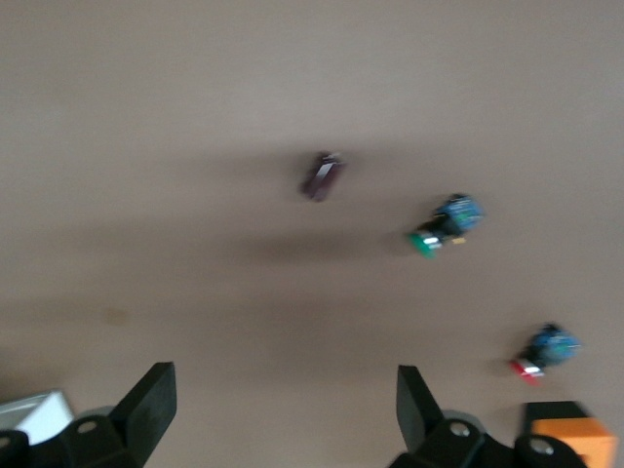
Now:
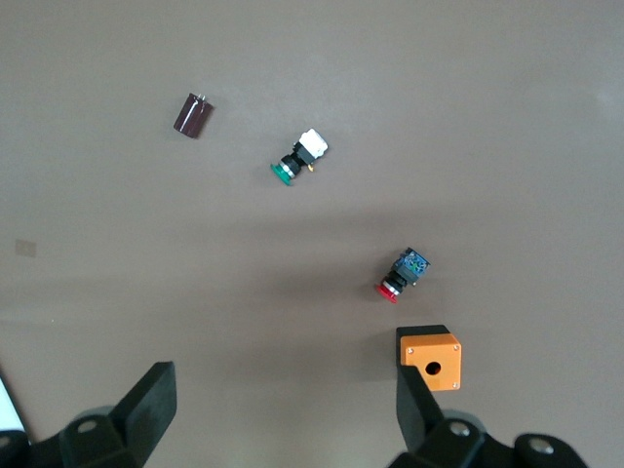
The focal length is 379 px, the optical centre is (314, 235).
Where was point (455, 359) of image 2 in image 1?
[606, 451]
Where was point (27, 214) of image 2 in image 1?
[117, 280]
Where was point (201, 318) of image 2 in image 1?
[309, 391]
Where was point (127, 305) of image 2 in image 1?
[227, 377]
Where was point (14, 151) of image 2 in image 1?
[104, 210]
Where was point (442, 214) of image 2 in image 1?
[594, 287]
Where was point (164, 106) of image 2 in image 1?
[285, 161]
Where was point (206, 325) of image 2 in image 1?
[314, 398]
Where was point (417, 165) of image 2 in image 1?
[575, 233]
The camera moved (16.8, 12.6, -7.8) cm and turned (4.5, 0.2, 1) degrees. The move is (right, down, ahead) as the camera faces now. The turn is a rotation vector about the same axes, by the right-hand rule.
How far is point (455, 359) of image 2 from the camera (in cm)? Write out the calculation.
Same point in image 1: (606, 451)
Lens distortion: small
Corrected for the turn = (606, 451) rotated by (-4.5, -0.2, -1) degrees = (622, 486)
Shift in x = 622 − 455 = 167 px
Pixels from centre = 622 − 314 = 308 px
Depth = (focal length × move right − pixels from centre × move ahead) ÷ shift = (379 × 16.8 − 308 × (-7.8)) ÷ 167 = (6367.2 − (-2402.4)) ÷ 167 = 8769.6 ÷ 167 = 52.5 cm
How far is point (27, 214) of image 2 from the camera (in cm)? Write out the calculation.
Same point in image 1: (117, 280)
Lens distortion: small
Corrected for the turn = (117, 280) rotated by (-4.5, -0.2, -1) degrees = (114, 314)
Shift in y = 314 − 214 = 100 px
Pixels from centre = 314 − 235 = 79 px
Depth = (focal length × move down − pixels from centre × move ahead) ÷ shift = (379 × 12.6 − 79 × (-7.8)) ÷ 100 = (4775.4 − (-616.2)) ÷ 100 = 5391.6 ÷ 100 = 53.9 cm
